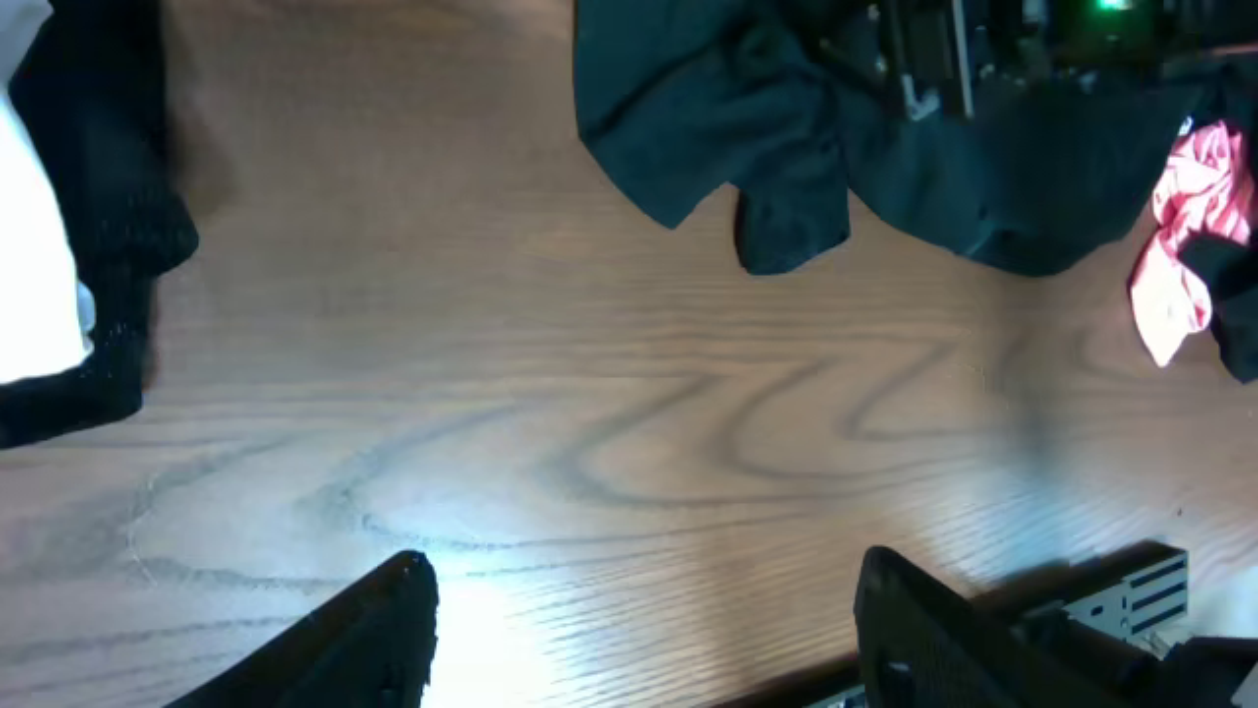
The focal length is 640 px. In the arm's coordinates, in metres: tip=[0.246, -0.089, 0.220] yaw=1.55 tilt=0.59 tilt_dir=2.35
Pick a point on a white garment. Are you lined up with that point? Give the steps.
White garment: pixel (46, 345)
Spot straight below the gripper: (425, 405)
Gap right in the picture ~ -0.117 m
Gap up in the picture ~ 0.032 m
Picture right, in the arm's axes = (cos(yaw), sin(yaw)) = (cos(1.55), sin(1.55)) = (0.021, 1.000)
Picture up, in the arm's axes = (-sin(yaw), cos(yaw)) = (-1.000, 0.021)
Move = gap right * picture right + gap up * picture up = -0.117 * (0.021, 1.000) + 0.032 * (-1.000, 0.021) = (-0.034, -0.116) m
Target = tip + move = (0.246, -0.089) + (-0.034, -0.116) = (0.212, -0.205) m
Length of the move = sqrt((-0.034)**2 + (-0.116)**2) = 0.121 m
Lined up (within 0.02 m)? 0.121 >= 0.02, so no
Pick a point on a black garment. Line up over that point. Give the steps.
Black garment: pixel (89, 81)
Spot straight below the gripper: (425, 405)
Gap right in the picture ~ -0.108 m
Gap up in the picture ~ 0.113 m
Picture right, in the arm's axes = (cos(yaw), sin(yaw)) = (cos(1.55), sin(1.55)) = (0.021, 1.000)
Picture up, in the arm's axes = (-sin(yaw), cos(yaw)) = (-1.000, 0.021)
Move = gap right * picture right + gap up * picture up = -0.108 * (0.021, 1.000) + 0.113 * (-1.000, 0.021) = (-0.115, -0.106) m
Target = tip + move = (0.246, -0.089) + (-0.115, -0.106) = (0.131, -0.195) m
Length of the move = sqrt((-0.115)**2 + (-0.106)**2) = 0.156 m
Lined up already (within 0.02 m)? 0.156 >= 0.02, so no
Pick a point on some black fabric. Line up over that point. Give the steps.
Black fabric: pixel (718, 99)
Spot straight below the gripper: (425, 405)
Gap right in the picture ~ 0.149 m
Gap up in the picture ~ 0.162 m
Picture right, in the arm's axes = (cos(yaw), sin(yaw)) = (cos(1.55), sin(1.55)) = (0.021, 1.000)
Picture up, in the arm's axes = (-sin(yaw), cos(yaw)) = (-1.000, 0.021)
Move = gap right * picture right + gap up * picture up = 0.149 * (0.021, 1.000) + 0.162 * (-1.000, 0.021) = (-0.159, 0.152) m
Target = tip + move = (0.246, -0.089) + (-0.159, 0.152) = (0.087, 0.063) m
Length of the move = sqrt((-0.159)**2 + 0.152**2) = 0.220 m
Lined up already (within 0.02 m)? 0.220 >= 0.02, so no
